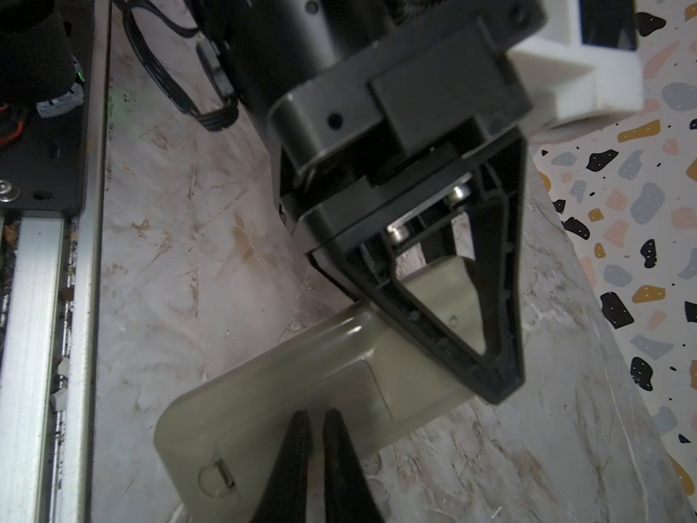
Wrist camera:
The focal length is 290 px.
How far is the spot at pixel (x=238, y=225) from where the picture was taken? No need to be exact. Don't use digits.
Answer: Twenty-five centimetres.
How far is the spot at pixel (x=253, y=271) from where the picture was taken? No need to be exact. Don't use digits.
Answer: Twenty-four centimetres.
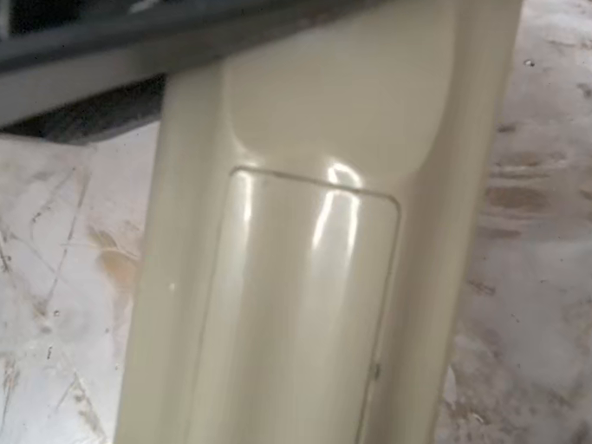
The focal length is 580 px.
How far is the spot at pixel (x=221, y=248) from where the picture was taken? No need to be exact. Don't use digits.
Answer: Eight centimetres.
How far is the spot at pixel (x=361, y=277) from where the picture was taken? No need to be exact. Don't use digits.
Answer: Eight centimetres.
